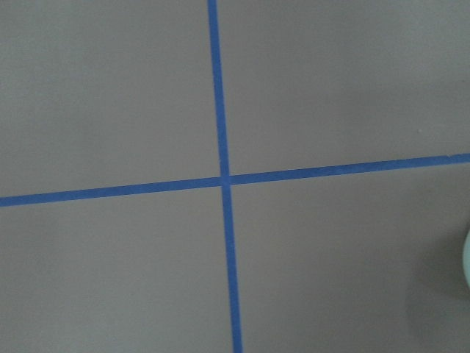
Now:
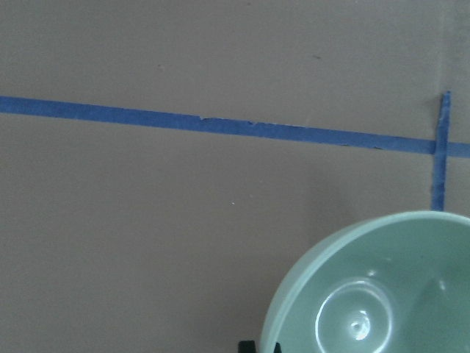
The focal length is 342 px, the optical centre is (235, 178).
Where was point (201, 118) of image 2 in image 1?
[448, 156]
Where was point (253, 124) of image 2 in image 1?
out of view
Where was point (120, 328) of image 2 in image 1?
[425, 286]
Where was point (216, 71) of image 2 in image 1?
[451, 126]
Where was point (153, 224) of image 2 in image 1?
[432, 223]
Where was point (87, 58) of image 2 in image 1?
[376, 135]
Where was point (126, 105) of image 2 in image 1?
[403, 157]
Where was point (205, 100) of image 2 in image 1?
[448, 145]
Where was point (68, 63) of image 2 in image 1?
[366, 140]
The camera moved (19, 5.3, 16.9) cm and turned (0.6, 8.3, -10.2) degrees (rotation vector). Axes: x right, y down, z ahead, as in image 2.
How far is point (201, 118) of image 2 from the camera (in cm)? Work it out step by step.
In image 1: (448, 156)
Lens distortion: small
Without the rotation = (448, 156) rotated by (-0.6, -8.3, 10.2) degrees = (385, 192)
Disparity in x = 385 - 201 = 184 px
Pixels from centre = 385 - 235 = 150 px
Depth = (focal length · move right - pixels from centre · move ahead) / disparity = (342 · 19 - 150 · 16.9) / 184 = (6498 - 2535) / 184 = 3963 / 184 = 21.5 cm
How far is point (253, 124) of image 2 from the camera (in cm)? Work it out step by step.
In image 1: out of view, so can't triangulate
Estimated depth ≈ 21.9 cm
